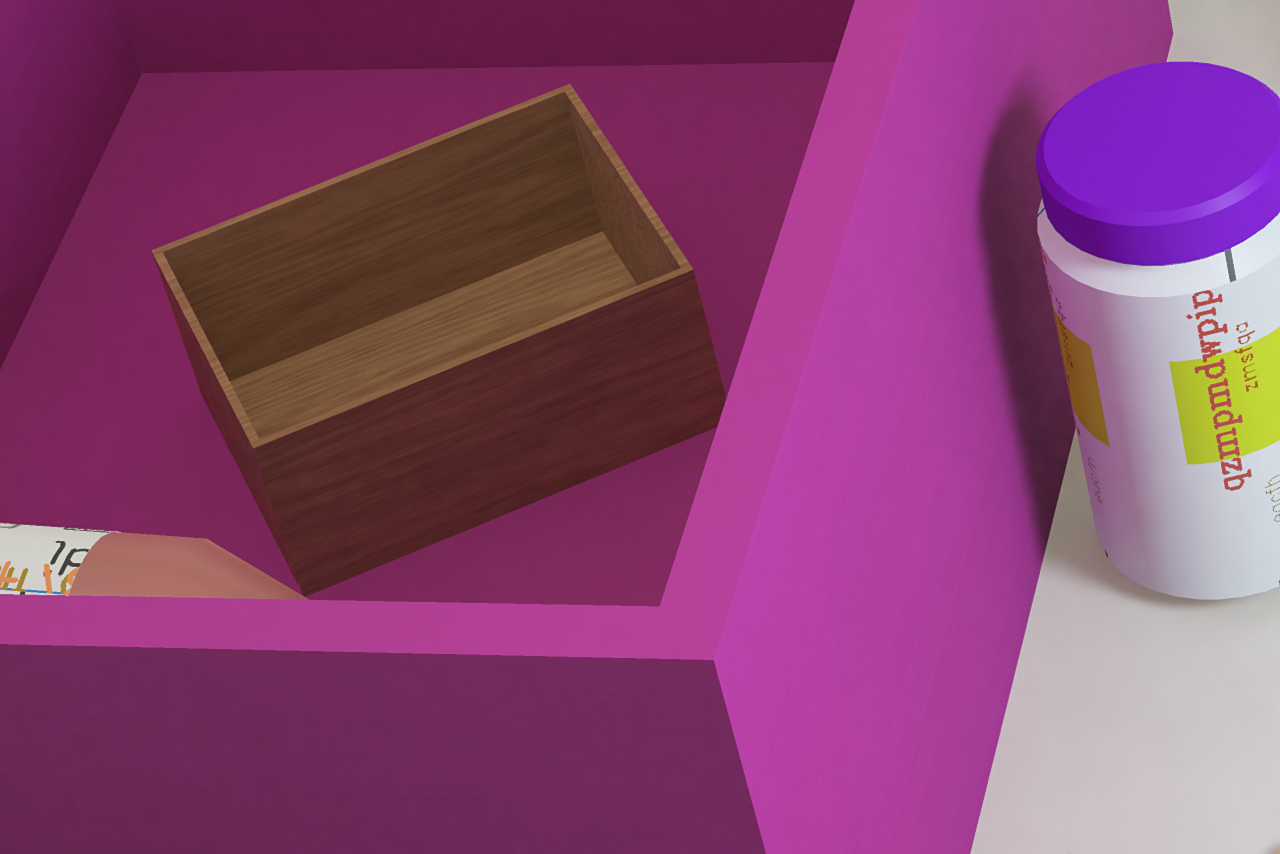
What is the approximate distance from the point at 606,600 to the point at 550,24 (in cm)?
21.3

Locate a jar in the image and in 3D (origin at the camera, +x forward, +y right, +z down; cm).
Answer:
[1172, 318], at (107.1, 11.5, -2.3)

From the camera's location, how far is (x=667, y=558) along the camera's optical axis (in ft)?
3.87

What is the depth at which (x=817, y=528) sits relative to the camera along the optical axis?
3.186 feet

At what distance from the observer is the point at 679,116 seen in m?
1.31

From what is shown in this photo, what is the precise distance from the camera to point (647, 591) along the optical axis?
1.17 metres

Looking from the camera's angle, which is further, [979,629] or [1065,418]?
[1065,418]

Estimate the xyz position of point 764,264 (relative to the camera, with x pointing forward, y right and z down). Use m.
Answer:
(1.254, 0.031, -0.041)

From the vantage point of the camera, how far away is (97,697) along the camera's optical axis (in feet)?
3.12

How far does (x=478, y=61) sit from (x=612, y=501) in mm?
187

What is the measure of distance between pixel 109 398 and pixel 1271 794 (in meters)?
0.34

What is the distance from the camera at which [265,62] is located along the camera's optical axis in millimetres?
1357

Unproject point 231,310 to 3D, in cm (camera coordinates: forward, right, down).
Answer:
(124.5, -10.2, -2.9)

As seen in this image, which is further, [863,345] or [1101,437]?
[1101,437]

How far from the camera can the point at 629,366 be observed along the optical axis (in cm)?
119.0

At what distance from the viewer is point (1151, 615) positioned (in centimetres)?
113.6

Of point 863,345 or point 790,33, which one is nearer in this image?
point 863,345

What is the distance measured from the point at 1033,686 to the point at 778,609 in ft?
0.63
